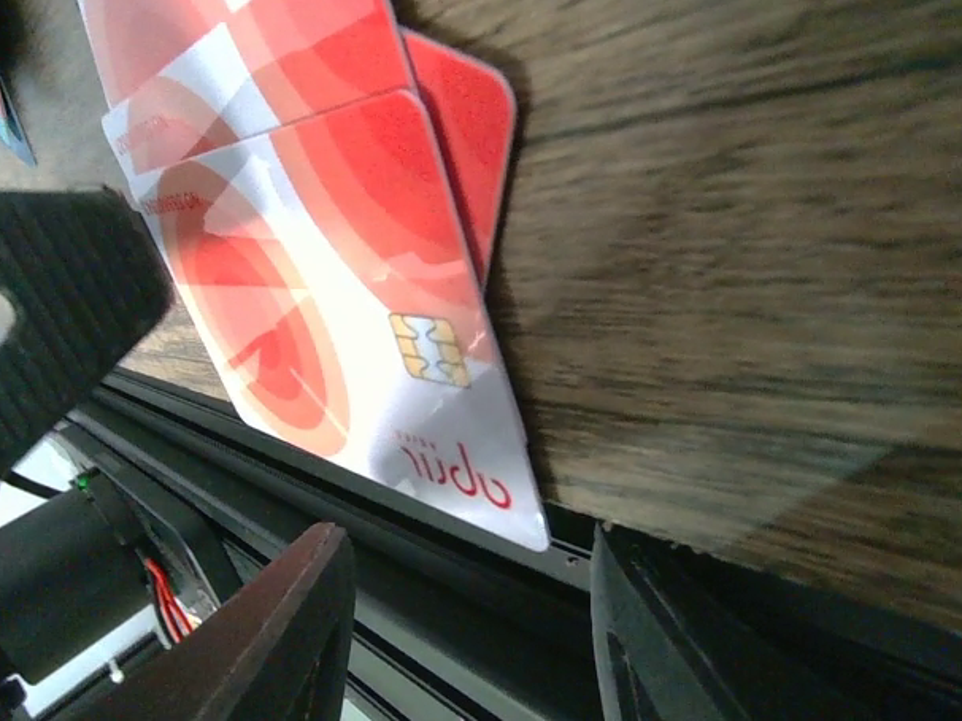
wrist camera: gripper needs up or down to point at the chip card at pixel <438, 437>?
Options: up | down
Answer: up
What lateral offset separates the chip card at pixel <438, 437> from the gripper's fingertips in inches?
Answer: Left: 0.2 inches.
